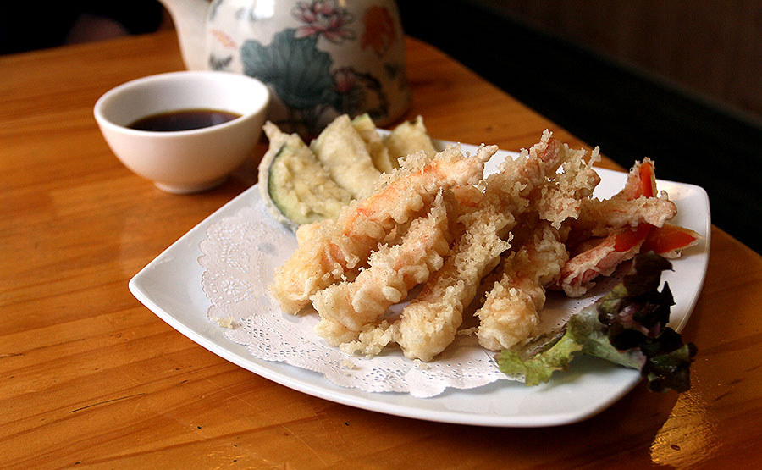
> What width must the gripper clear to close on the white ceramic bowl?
104 millimetres
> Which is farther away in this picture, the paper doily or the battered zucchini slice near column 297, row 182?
the battered zucchini slice
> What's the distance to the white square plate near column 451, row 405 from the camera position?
457 millimetres
